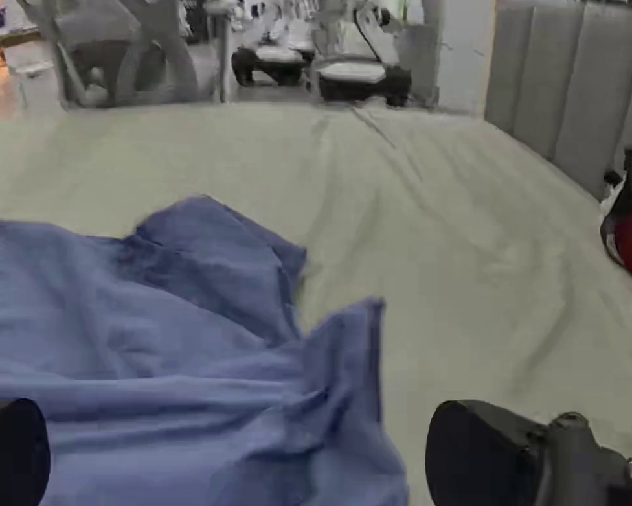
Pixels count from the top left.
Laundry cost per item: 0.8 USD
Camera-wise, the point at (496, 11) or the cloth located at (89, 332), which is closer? The cloth located at (89, 332) sits closer.
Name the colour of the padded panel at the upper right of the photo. The padded panel is grey.
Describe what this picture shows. A crumpled blue garment or piece of fabric lies on a pale, cream-coloured covered surface, with dark gripper parts at the bottom edge and wheeled equipment in the background.
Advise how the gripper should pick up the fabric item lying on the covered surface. Pinch a raised fold or edge gently and lift slowly, so the sheet underneath isn't caught too.
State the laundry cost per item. 0.8 USD
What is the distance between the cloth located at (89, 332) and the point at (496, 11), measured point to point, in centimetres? Somewhere around 110.3 cm.
